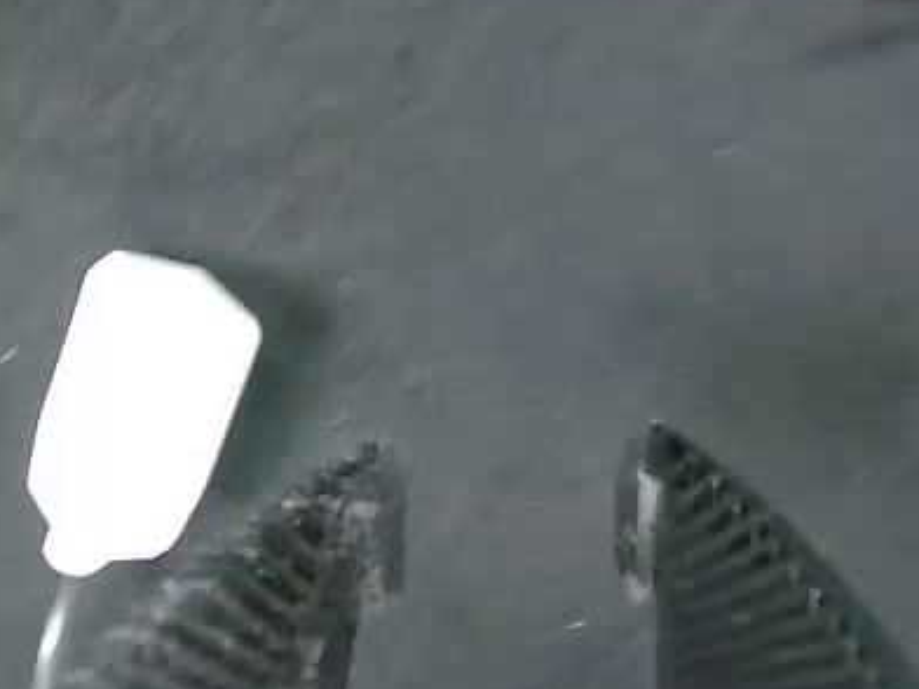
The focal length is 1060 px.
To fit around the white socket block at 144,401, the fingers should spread 3.4 centimeters.
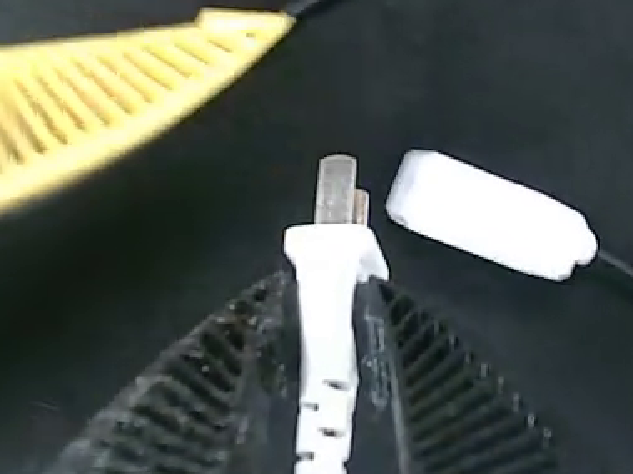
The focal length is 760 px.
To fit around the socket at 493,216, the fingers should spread 2.1 centimeters.
